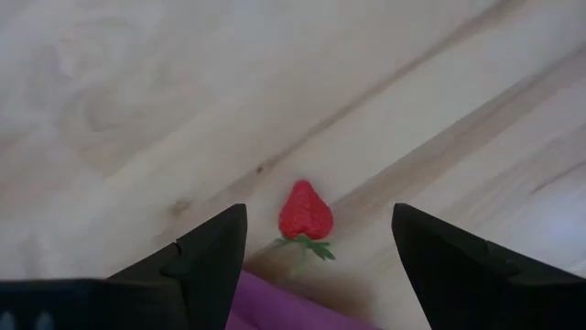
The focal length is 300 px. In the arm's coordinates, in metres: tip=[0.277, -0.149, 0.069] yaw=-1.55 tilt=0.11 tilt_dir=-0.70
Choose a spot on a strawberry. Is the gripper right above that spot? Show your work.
Strawberry: pixel (305, 213)
Where the gripper would land: (303, 166)
Offset right in the picture ≈ -0.001 m
Offset up in the picture ≈ -0.020 m
Picture right, in the arm's axes = (cos(yaw), sin(yaw)) = (cos(-1.55), sin(-1.55)) = (0.021, -1.000)
Picture up, in the arm's axes = (-sin(yaw), cos(yaw)) = (1.000, 0.021)
Move = offset right * picture right + offset up * picture up = -0.001 * (0.021, -1.000) + (-0.020) * (1.000, 0.021) = (-0.020, 0.001) m
Goal = tip + move = (0.277, -0.149) + (-0.020, 0.001) = (0.257, -0.148) m
Distance to move = sqrt((-0.020)^2 + 0.001^2) = 0.02002 m
Lined up (within 0.02 m)? 0.02002 >= 0.02, so no
